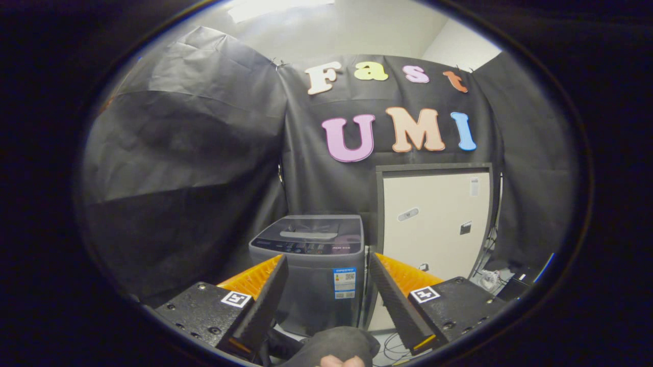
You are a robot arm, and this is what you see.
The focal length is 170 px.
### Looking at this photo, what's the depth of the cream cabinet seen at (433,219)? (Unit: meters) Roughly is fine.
About 0.35 m from the camera.

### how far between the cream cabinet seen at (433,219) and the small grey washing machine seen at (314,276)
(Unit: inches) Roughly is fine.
~14 in

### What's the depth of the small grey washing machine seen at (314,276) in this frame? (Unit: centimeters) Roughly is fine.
Its depth is about 40 cm.

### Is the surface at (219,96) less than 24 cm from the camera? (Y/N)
N

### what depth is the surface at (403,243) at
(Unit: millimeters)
366 mm, roughly.

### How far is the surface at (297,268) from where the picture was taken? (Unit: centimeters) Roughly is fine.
40 cm, roughly.

